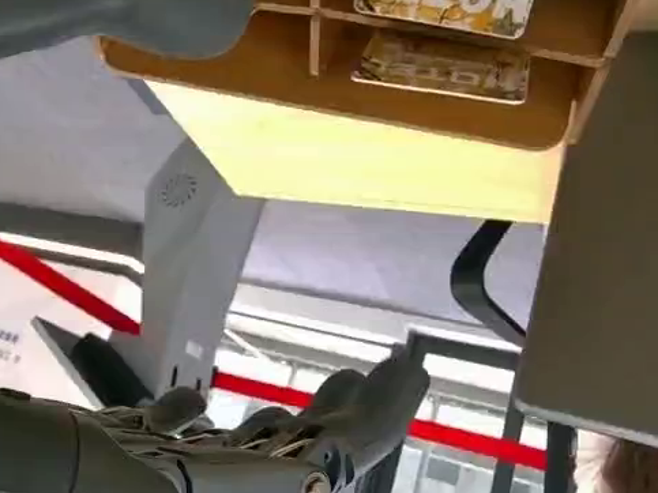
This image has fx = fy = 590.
The surface at x=382, y=345 sits three hundred twenty-seven centimetres from the camera.
The camera is separated from the surface at x=19, y=326 by two hundred ninety-nine centimetres.
As for the surface at x=623, y=402 and the surface at x=440, y=362, the farther away is the surface at x=440, y=362.
The distance between the camera and the surface at x=489, y=86 comes out to nineteen centimetres.
Looking through the camera, the surface at x=470, y=19 is about nineteen centimetres away.
Relative to the camera, the surface at x=188, y=192 sits at a depth of one hundred thirty-two centimetres.
The segment joining the surface at x=489, y=86 and the surface at x=470, y=19 has a length of two centimetres.
